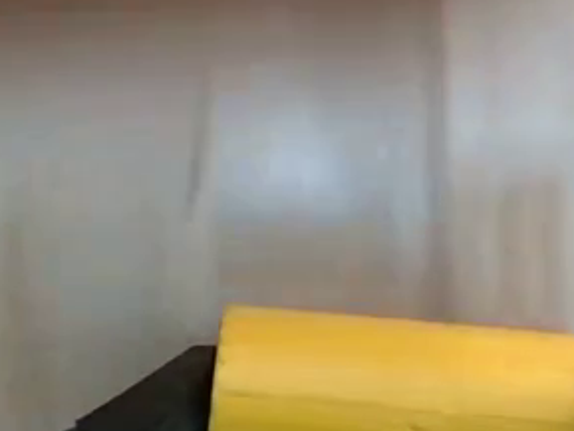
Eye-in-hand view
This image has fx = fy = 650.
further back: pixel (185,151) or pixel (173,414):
Pixel (185,151)
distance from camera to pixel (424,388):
0.089 m
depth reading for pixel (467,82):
0.131 m
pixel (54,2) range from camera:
0.127 m
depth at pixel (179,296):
0.123 m
